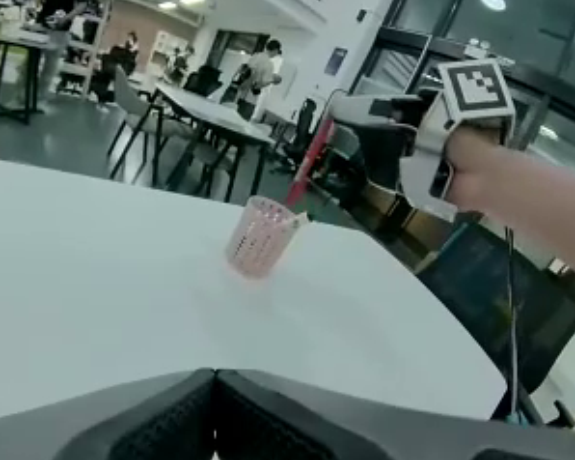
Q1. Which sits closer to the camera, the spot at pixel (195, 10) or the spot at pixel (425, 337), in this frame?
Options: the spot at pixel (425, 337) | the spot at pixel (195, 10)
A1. the spot at pixel (425, 337)

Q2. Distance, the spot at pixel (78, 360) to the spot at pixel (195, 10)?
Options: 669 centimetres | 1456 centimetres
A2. 669 centimetres

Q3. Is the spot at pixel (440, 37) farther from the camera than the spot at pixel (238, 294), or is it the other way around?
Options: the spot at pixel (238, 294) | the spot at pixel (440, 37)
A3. the spot at pixel (440, 37)

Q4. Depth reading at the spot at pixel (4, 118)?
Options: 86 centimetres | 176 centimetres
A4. 176 centimetres

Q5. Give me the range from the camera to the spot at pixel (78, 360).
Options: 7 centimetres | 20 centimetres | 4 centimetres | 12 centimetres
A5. 20 centimetres

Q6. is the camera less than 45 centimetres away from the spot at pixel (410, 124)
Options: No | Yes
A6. Yes

